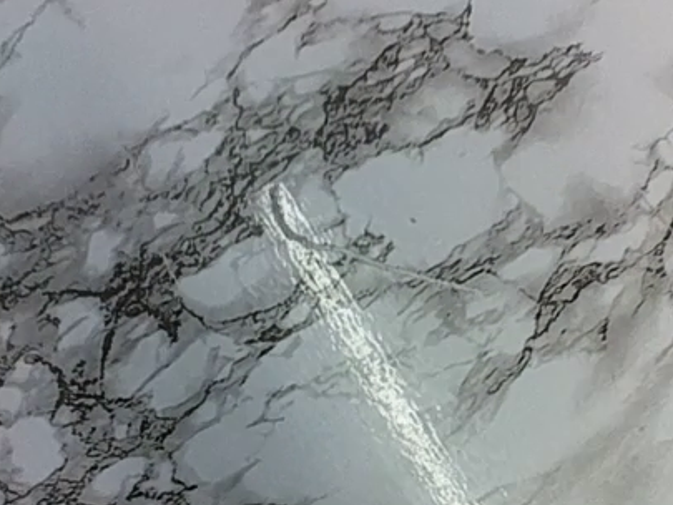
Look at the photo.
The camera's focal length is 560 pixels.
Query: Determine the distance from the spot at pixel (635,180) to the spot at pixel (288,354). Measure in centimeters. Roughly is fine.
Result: 14 cm
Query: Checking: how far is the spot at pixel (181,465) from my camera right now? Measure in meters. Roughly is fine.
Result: 0.16 m
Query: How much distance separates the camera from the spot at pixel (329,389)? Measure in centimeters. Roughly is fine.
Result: 17 cm
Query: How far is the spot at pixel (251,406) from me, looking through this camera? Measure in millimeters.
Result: 166 mm
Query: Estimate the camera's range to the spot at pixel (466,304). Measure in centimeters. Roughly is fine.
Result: 18 cm
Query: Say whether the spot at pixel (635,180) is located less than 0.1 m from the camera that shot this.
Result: No
